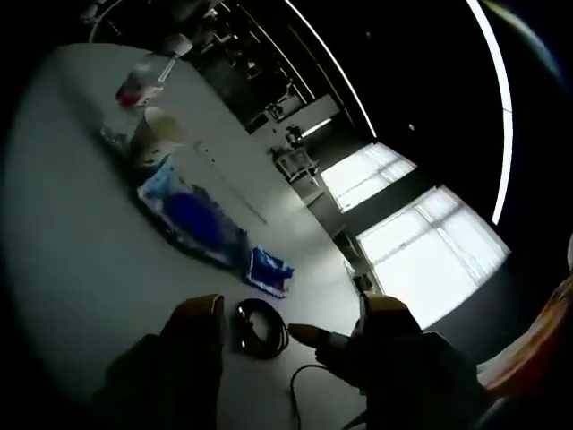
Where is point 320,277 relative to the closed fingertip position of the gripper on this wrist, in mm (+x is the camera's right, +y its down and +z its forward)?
(116, 200, 582)

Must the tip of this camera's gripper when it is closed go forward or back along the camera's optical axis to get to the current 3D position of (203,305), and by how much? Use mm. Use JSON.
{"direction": "back", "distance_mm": 40}

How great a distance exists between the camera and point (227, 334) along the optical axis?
0.681 ft

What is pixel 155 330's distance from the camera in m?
0.127

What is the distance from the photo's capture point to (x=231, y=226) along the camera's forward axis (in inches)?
13.54

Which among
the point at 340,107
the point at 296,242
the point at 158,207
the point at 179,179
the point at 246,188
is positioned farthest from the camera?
the point at 340,107

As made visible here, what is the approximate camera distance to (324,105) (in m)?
5.011

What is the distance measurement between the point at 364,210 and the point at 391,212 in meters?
0.490

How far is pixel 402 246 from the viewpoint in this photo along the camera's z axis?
2.298m

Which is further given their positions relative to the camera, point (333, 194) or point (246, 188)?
point (333, 194)

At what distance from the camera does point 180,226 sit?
0.769 ft

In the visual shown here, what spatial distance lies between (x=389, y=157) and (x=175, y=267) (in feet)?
14.079

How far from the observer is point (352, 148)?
4.653m

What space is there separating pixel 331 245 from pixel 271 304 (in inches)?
40.66

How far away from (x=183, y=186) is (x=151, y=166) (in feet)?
0.255

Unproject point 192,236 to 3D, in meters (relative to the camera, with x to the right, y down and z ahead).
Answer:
(-0.145, 0.035, 0.248)

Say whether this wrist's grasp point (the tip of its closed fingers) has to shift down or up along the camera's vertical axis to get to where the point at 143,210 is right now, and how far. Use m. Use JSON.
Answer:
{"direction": "up", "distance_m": 0.054}

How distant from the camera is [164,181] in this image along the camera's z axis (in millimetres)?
238

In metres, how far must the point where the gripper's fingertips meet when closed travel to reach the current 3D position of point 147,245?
0.180

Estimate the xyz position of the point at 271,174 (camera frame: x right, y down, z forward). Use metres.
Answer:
(-0.098, -0.188, 0.901)

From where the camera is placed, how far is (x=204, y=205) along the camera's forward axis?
0.997 ft

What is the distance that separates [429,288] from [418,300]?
0.203 m

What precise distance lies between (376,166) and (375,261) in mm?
2165

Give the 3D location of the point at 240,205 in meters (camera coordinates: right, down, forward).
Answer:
(-0.127, -0.019, 0.454)

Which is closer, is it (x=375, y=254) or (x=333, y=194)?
(x=375, y=254)

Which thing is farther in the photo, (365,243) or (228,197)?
(365,243)

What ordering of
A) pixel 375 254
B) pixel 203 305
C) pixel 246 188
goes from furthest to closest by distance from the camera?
pixel 375 254, pixel 246 188, pixel 203 305
